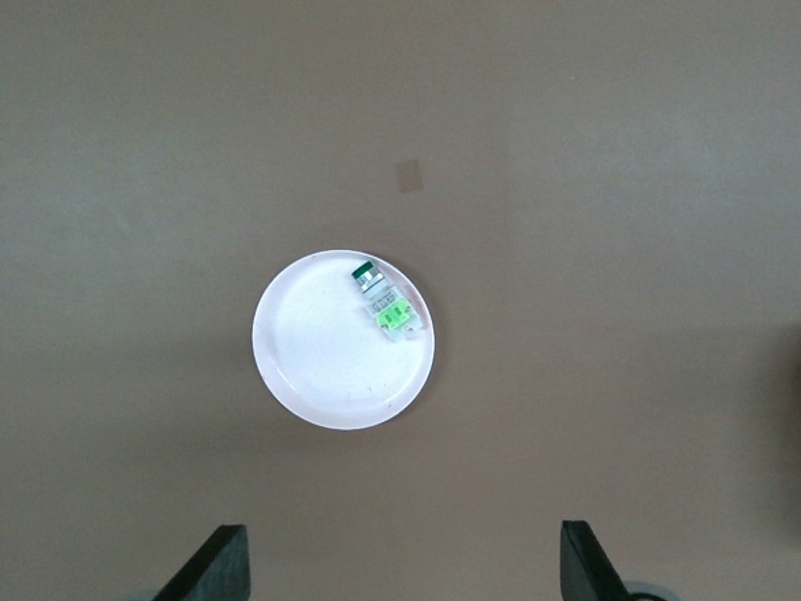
Along the line the hand is pointing, how far ahead of the fingertips does the white plate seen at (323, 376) lie, in metres?
=> Counting only the direction the gripper points, the white plate is ahead of the jaw tips by 0.397 m.
how far left or right do the fingers have to go to be in line with the white plate
[metres]
=> Relative to the jaws, the side-to-side position of the white plate is 0.116 m left.
